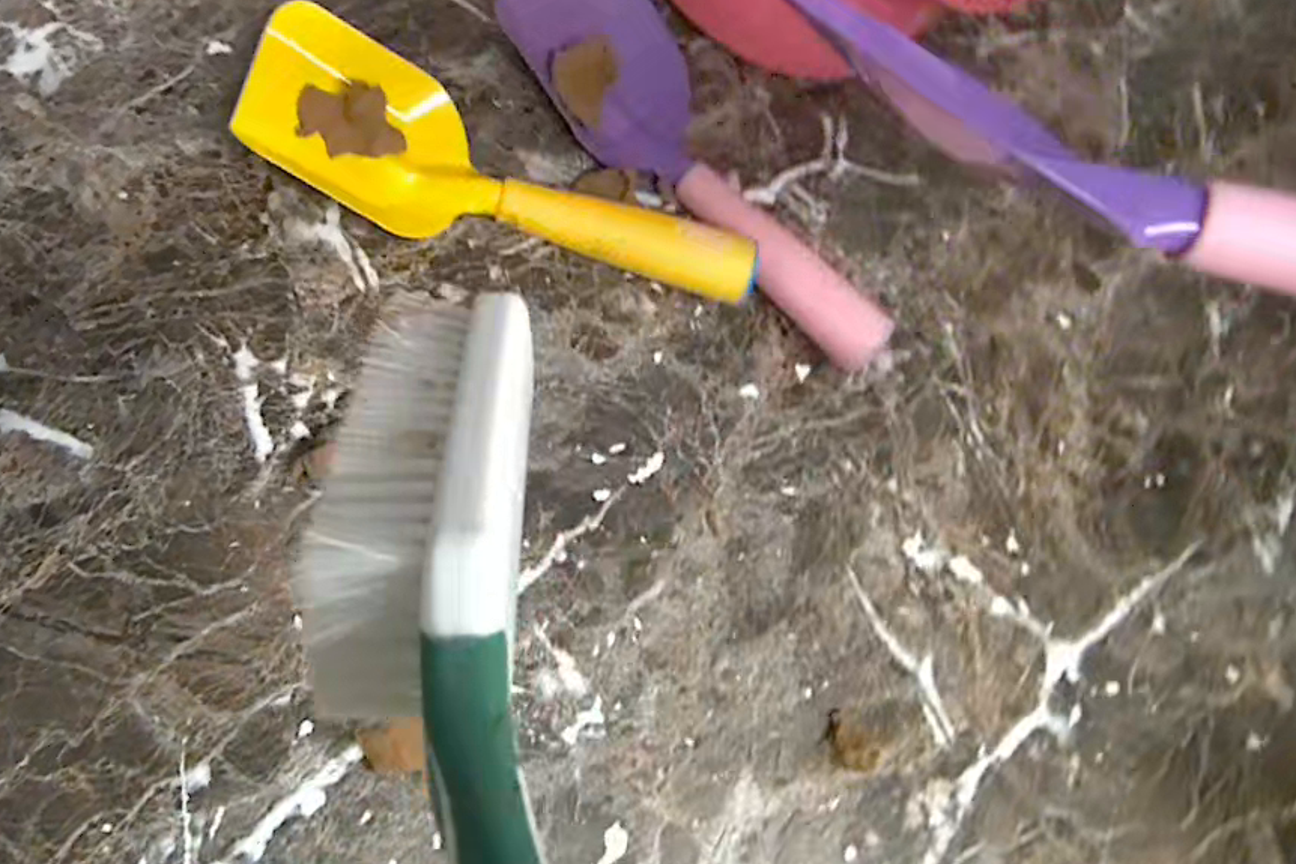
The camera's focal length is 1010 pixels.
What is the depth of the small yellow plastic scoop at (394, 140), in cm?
36.7
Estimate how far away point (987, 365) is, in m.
0.45
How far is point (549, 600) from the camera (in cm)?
35.5
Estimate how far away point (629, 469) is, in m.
0.38
